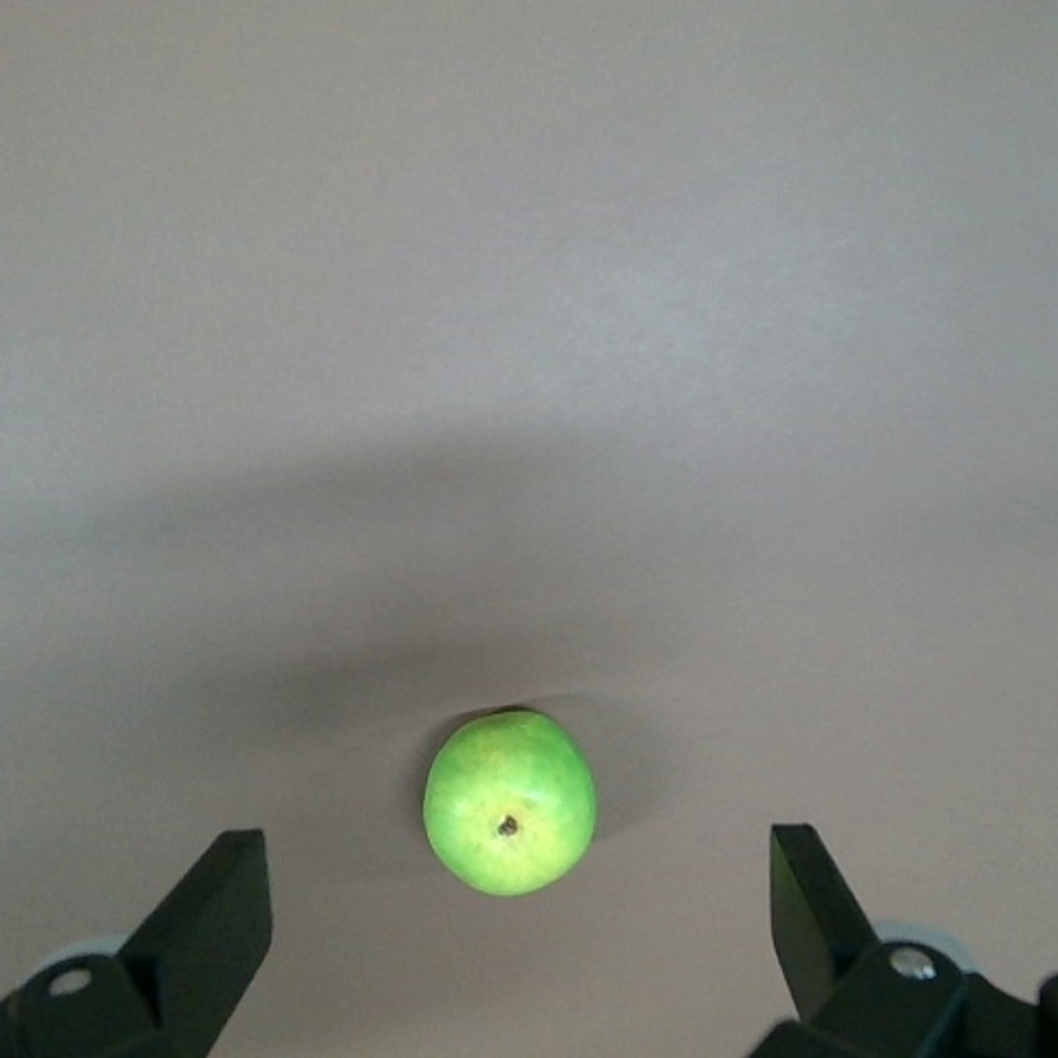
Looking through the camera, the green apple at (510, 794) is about 36.9 centimetres away.
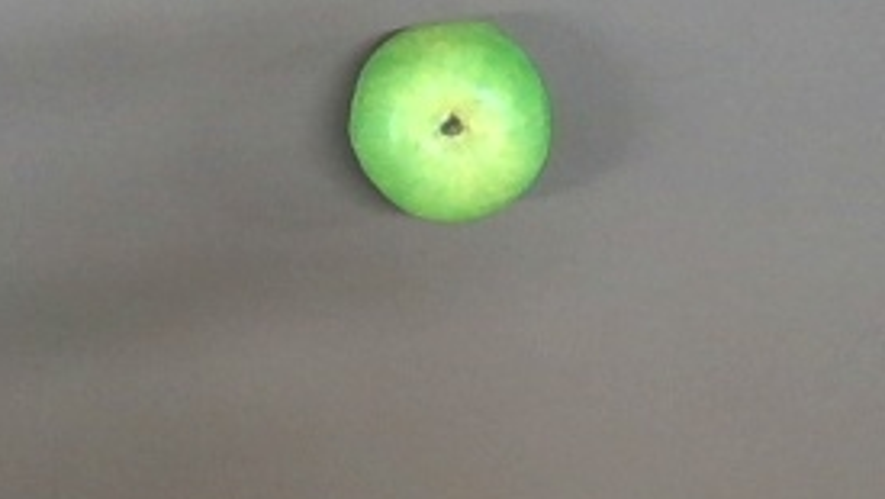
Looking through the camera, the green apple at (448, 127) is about 47.1 centimetres away.
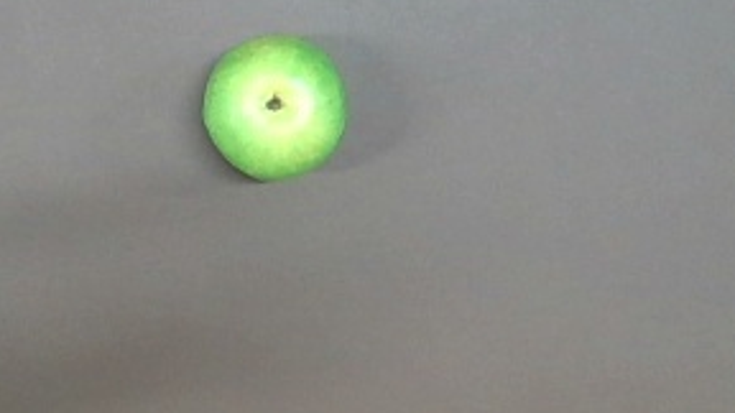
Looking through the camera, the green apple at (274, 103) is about 52.7 centimetres away.
